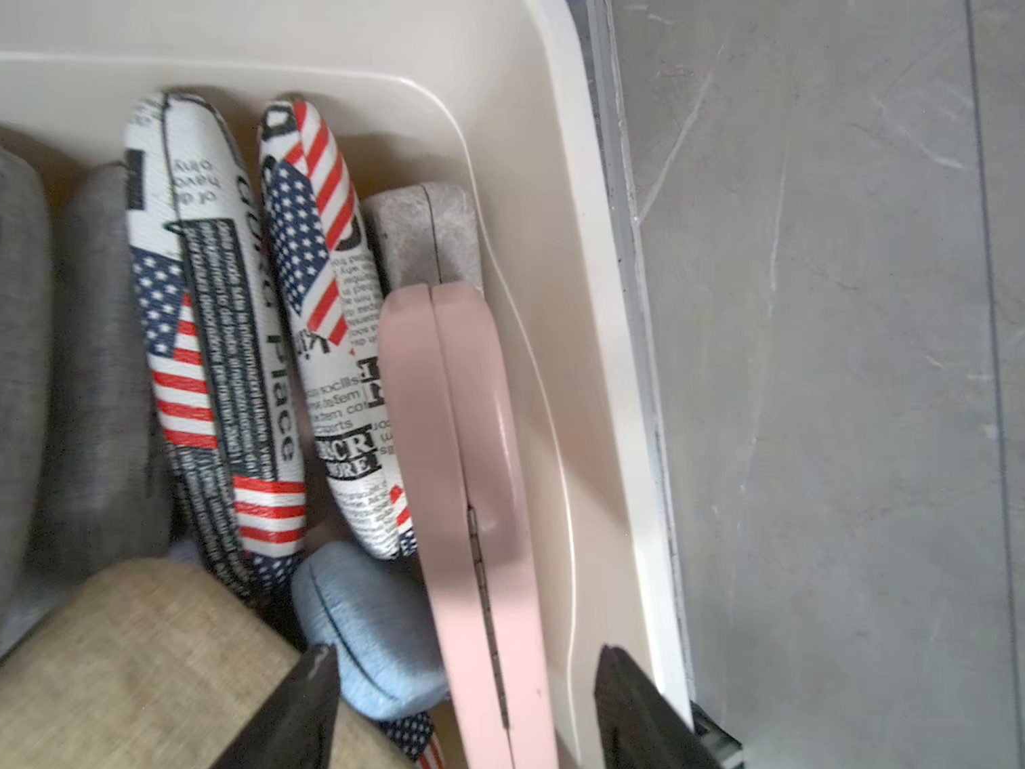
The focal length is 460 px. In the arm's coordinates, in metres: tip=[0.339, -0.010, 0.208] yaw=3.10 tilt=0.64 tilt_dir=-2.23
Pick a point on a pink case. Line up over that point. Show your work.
Pink case: pixel (475, 527)
Where the gripper would land: (436, 616)
Offset right in the picture ≈ 0.009 m
Offset up in the picture ≈ 0.022 m
Picture right, in the arm's axes = (cos(yaw), sin(yaw)) = (cos(3.10), sin(3.10)) = (-0.999, 0.042)
Picture up, in the arm's axes = (-sin(yaw), cos(yaw)) = (-0.042, -0.999)
Move = offset right × picture right + offset up × picture up = 0.009 × (-0.999, 0.042) + 0.022 × (-0.042, -0.999) = (-0.010, -0.022) m
Target = tip + move = (0.339, -0.010) + (-0.010, -0.022) = (0.329, -0.032) m
Distance to move = √((-0.010)² + (-0.022)²) = 0.024 m
Lined up before the move (within 0.02 m)? 0.024 ≥ 0.02, so no
